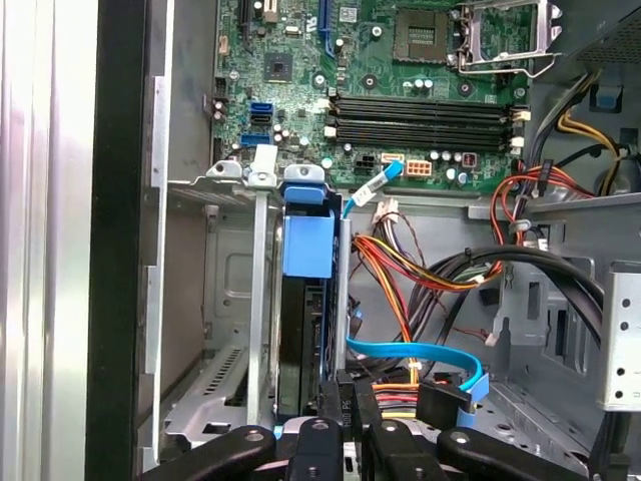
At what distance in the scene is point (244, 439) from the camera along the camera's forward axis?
10.4 cm

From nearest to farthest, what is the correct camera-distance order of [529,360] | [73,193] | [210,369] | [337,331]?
[337,331]
[210,369]
[529,360]
[73,193]

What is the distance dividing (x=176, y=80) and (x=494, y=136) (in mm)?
232

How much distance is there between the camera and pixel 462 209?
0.325 meters

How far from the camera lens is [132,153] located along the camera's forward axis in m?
0.154

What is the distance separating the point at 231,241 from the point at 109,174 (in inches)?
6.89

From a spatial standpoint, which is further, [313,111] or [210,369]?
[313,111]

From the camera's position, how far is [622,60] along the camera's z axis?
27.8 cm

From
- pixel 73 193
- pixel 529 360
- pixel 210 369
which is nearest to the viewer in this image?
pixel 210 369

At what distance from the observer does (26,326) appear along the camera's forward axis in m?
0.330

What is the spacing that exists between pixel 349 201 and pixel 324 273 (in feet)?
0.327

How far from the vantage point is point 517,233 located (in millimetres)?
297

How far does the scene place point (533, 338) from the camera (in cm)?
27.5

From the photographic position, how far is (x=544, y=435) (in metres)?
0.217

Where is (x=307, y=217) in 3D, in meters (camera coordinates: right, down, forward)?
(-0.005, -0.012, 0.171)

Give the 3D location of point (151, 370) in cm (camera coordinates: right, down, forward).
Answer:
(-7.0, 5.1, 16.3)

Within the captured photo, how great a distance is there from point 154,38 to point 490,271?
245 mm

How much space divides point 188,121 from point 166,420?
7.18 inches

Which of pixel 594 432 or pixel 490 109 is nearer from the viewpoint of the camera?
pixel 594 432

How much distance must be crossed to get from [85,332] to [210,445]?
11.32 inches

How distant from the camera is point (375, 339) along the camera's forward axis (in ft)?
1.085

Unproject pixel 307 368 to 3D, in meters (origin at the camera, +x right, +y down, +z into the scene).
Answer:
(-0.006, 0.055, 0.178)

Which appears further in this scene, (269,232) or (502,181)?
(502,181)
